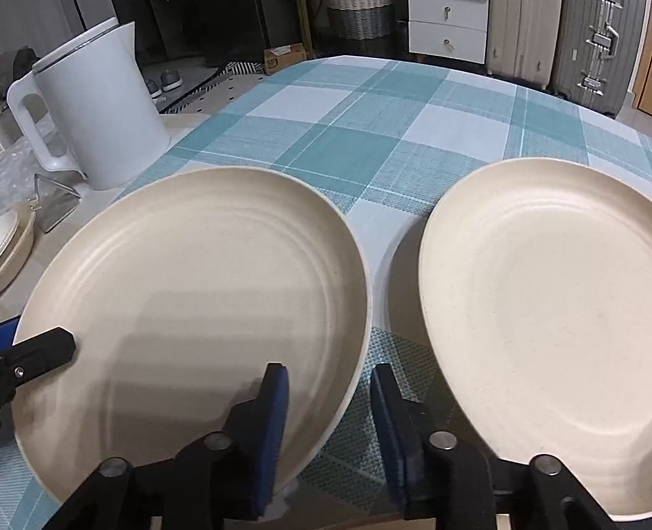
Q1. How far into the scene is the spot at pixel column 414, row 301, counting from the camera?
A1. 0.200 metres

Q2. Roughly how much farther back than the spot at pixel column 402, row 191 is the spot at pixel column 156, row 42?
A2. 2.152 metres

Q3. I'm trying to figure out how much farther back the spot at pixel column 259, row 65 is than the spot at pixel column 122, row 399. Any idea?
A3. 1.983 metres

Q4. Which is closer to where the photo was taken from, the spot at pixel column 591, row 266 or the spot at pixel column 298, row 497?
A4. The spot at pixel column 298, row 497

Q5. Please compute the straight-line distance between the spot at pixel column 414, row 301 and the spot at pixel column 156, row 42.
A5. 3.397 metres

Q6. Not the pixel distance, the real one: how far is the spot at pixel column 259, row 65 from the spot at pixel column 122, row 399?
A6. 2.487 metres

